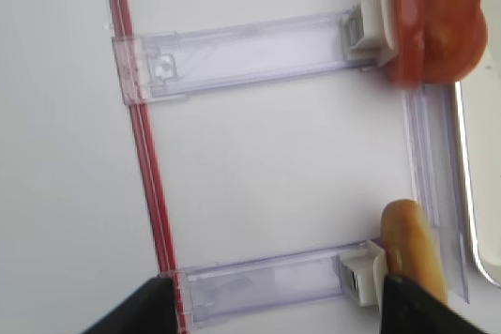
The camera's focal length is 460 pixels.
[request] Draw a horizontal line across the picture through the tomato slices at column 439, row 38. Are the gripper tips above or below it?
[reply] Below.
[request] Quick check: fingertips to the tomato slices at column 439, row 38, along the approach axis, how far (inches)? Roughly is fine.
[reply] 6 inches.
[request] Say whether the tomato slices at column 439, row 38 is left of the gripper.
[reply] No.
